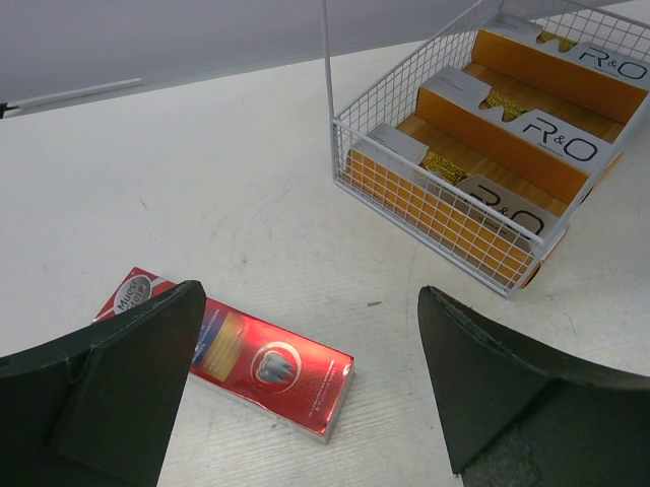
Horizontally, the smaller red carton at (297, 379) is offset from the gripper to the left.
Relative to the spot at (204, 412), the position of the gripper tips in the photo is higher.
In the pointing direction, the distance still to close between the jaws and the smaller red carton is 2 cm.
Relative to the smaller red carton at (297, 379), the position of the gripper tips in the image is higher.
